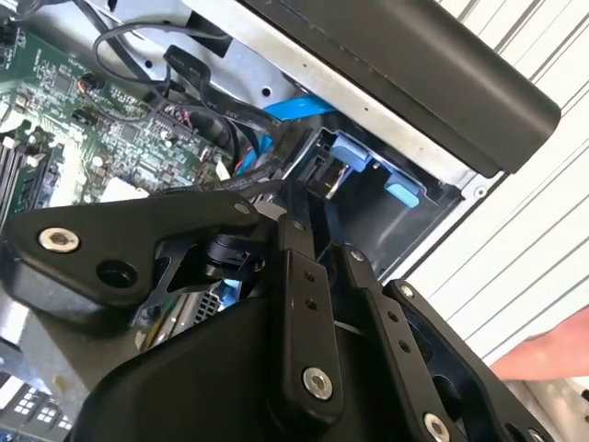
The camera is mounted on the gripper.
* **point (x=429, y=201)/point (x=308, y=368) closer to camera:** point (x=308, y=368)
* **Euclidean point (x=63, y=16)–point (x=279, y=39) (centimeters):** 24
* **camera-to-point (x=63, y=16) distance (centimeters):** 28
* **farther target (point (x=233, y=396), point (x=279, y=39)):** point (x=279, y=39)
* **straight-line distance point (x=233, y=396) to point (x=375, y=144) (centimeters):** 13
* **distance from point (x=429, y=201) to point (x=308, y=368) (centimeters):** 13
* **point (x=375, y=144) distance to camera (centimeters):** 16
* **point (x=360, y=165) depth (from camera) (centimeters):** 16
